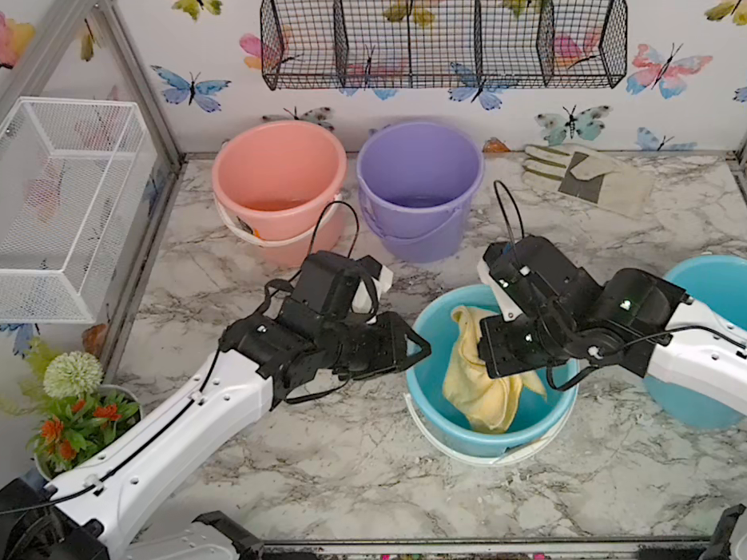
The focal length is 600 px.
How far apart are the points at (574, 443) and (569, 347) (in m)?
0.40
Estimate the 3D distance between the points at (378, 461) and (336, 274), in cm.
37.7
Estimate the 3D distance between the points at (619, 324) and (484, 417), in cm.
28.9
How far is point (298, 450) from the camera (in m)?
0.87
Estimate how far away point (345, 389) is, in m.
0.92
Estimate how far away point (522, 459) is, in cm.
75.5
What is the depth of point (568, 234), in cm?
111.2
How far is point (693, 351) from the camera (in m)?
0.48
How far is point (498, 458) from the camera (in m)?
0.76
